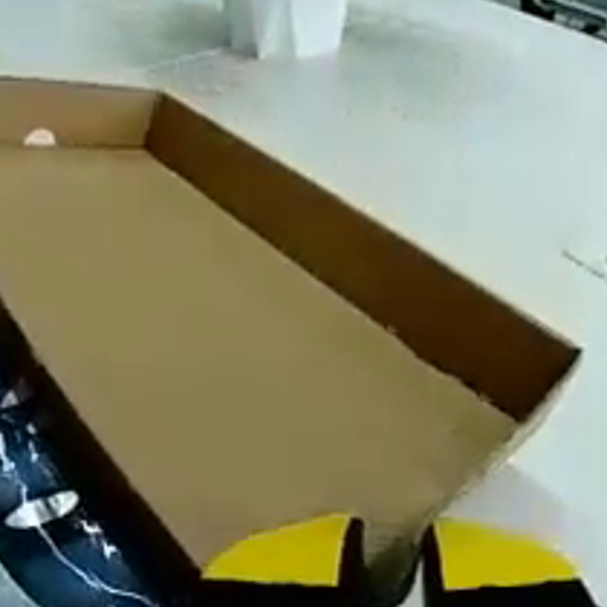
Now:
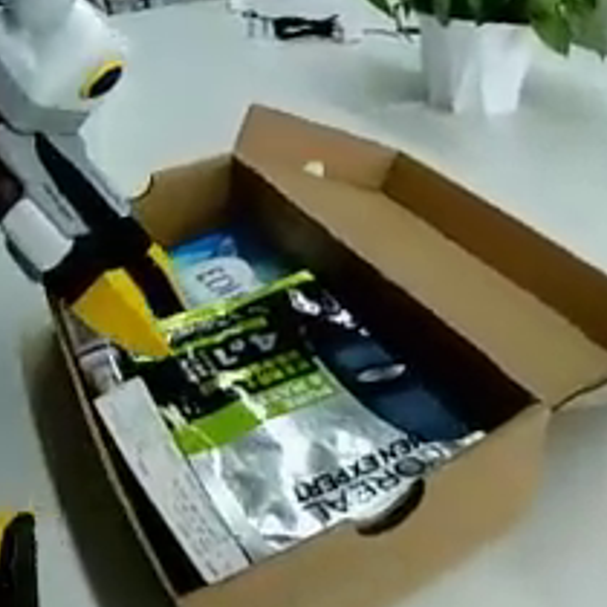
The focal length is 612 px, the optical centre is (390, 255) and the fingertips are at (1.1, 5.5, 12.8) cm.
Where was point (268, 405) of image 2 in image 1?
out of view
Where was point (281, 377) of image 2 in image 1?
out of view
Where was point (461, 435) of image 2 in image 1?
out of view
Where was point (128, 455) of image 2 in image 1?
out of view
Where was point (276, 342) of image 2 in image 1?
out of view
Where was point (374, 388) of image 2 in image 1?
[26, 541]
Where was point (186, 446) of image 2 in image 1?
out of view
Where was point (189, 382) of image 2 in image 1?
out of view
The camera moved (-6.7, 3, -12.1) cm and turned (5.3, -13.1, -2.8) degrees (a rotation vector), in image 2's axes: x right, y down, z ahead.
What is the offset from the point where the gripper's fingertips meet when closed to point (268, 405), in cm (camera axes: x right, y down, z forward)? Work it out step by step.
Same point in image 1: out of view, so can't triangulate
Depth by eye ≈ 25.6 cm
Right of the camera ≈ -5.3 cm
Down from the camera ≈ 6.5 cm
Offset = (right, down, depth) − fingertips = (-5.3, 6.5, 25.6) − (1.1, 5.5, 12.8) = (-6.4, 1.0, 12.8) cm
Between the fingers? no
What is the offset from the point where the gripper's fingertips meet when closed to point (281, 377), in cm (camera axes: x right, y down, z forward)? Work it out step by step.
Same point in image 1: out of view, so can't triangulate
Depth by eye ≈ 27.2 cm
Right of the camera ≈ -5.0 cm
Down from the camera ≈ 5.6 cm
Offset = (right, down, depth) − fingertips = (-5.0, 5.6, 27.2) − (1.1, 5.5, 12.8) = (-6.1, 0.1, 14.4) cm
Between the fingers? no
